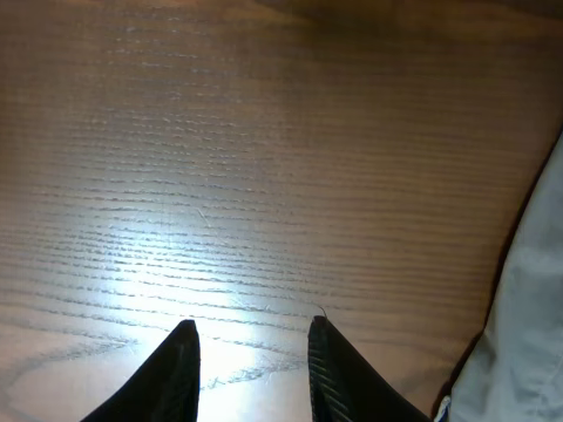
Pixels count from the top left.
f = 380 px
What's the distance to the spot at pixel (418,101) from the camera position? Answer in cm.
Around 19 cm
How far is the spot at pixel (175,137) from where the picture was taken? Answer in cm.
Around 19 cm
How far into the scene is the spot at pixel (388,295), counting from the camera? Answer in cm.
Around 22 cm
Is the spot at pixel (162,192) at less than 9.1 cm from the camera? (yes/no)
No
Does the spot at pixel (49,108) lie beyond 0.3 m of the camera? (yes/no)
No
